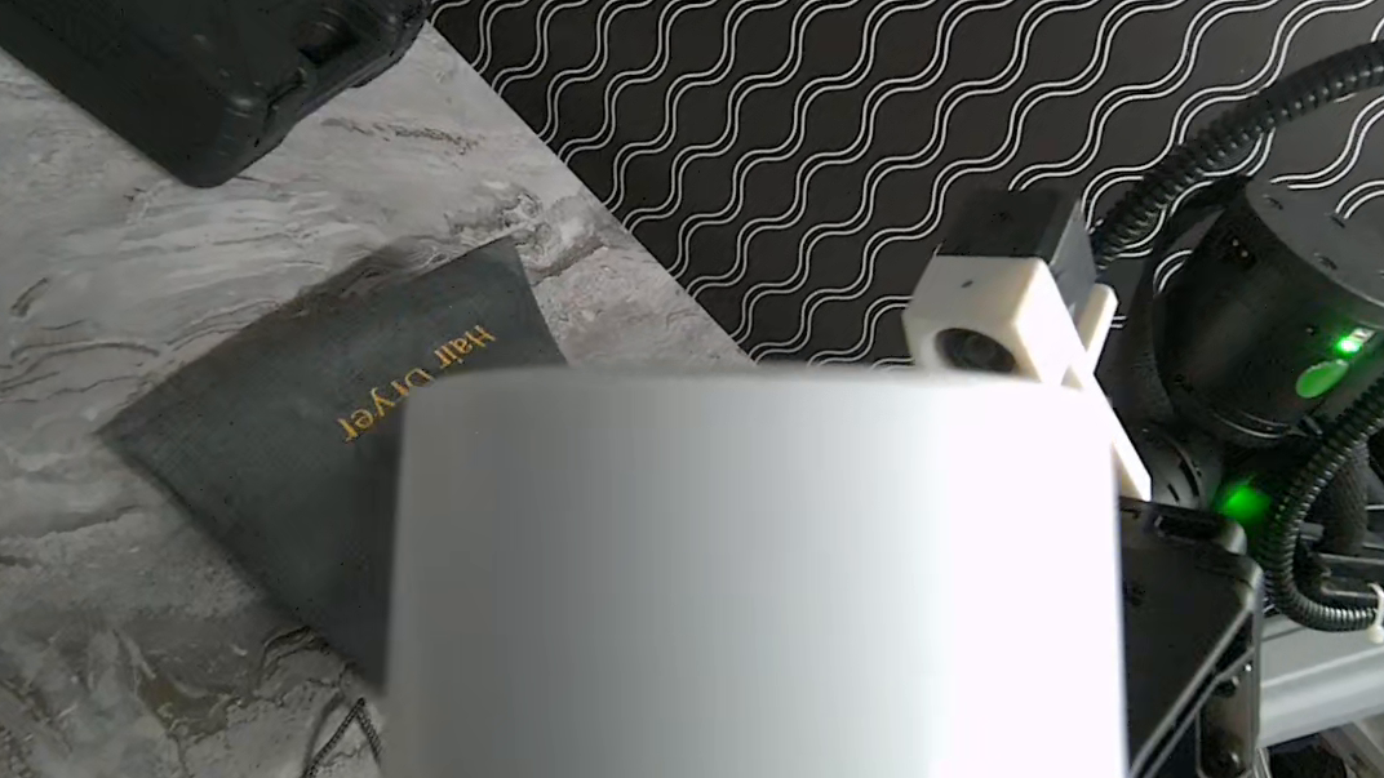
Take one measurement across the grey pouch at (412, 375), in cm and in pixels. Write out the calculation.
Physical size ≈ 20.4 cm
Edge pixels: (232, 562), (522, 263)
Size in the image = √((522 − 232)² + (562 − 263)²) = 417 px
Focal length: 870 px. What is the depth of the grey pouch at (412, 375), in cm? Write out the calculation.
Distance from the camera = focal length × physical size / size in the image = 870 × 20.4 / 417 = 42.6 cm
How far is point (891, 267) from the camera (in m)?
0.74
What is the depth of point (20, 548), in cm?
30.9
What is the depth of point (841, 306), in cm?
77.1
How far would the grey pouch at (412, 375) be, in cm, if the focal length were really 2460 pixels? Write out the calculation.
Distance from the camera = focal length × physical size / size in the image = 2460 × 20.4 / 417 = 120.3 cm
